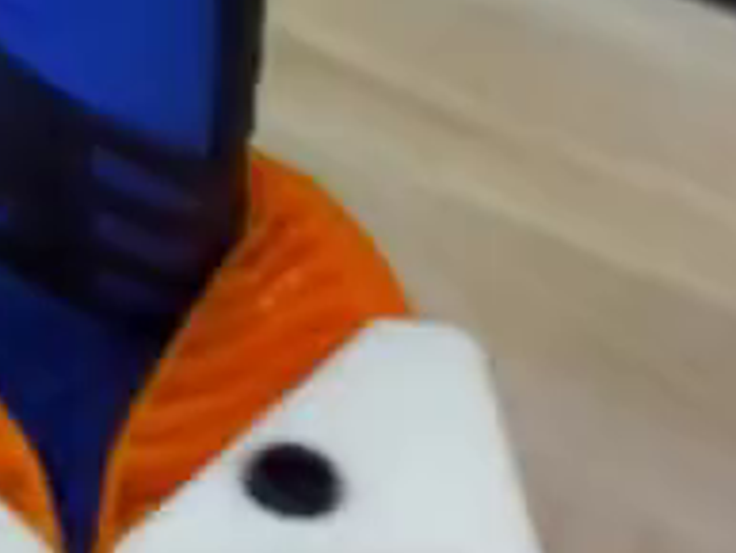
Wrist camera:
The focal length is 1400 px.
Q1. How far away from the viewer does point (181, 188) sit? I need it in mm.
A1. Approximately 168mm.

Q2. Under 70mm from the camera, point (74, 341)?
A2. No.

Q3. Find the depth of point (371, 51). I need it in mm.
A3. Approximately 617mm.

Q4. What distance separates point (406, 143) from the camera? I need it in mm.
A4. Approximately 605mm.

Q5. How big is the depth gap between point (554, 455) and point (169, 223)? I need it in mm.
A5. Approximately 405mm.

Q6. Depth estimate for point (387, 13), please. I need it in mm.
A6. Approximately 624mm.

Q7. So how far is point (181, 188) from point (74, 341)? I need it in mm.
A7. Approximately 24mm.

